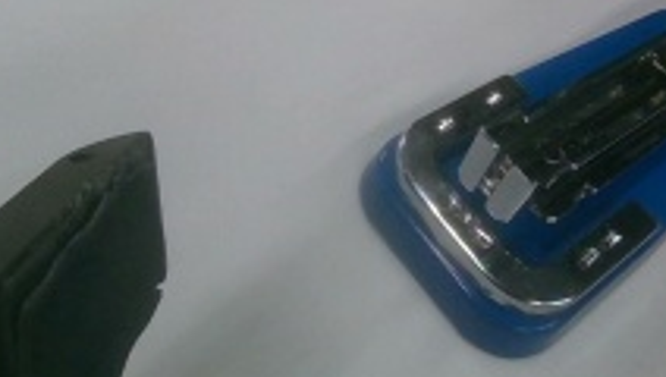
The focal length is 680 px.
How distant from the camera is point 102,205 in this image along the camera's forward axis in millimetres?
80

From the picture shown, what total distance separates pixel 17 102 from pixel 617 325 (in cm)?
14.9

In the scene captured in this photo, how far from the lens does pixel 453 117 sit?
0.525ft

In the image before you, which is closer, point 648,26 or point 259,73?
point 259,73

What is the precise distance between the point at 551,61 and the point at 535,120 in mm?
52

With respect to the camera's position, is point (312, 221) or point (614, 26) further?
point (614, 26)

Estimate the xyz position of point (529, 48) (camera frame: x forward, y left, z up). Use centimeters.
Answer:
(20.5, -6.1, 4.3)

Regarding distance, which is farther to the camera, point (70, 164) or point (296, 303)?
point (296, 303)

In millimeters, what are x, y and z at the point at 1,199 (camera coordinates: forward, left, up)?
(148, 69, -2)

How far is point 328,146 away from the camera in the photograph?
171 mm

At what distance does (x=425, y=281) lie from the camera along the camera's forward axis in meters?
0.151

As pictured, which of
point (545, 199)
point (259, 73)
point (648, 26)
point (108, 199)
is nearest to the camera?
point (108, 199)

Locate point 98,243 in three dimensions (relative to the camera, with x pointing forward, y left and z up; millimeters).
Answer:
(80, 26, -6)

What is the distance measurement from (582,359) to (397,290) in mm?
44

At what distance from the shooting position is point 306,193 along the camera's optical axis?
0.532 feet

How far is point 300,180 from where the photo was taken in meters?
0.164

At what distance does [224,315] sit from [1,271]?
3.14 inches

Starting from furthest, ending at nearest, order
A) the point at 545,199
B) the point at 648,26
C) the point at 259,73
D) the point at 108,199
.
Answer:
1. the point at 648,26
2. the point at 259,73
3. the point at 545,199
4. the point at 108,199

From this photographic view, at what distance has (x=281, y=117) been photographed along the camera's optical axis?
173 millimetres

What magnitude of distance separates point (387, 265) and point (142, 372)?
5.5 cm

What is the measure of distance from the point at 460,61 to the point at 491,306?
8.1cm

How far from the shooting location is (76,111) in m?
0.163

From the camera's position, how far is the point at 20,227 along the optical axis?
0.074 meters
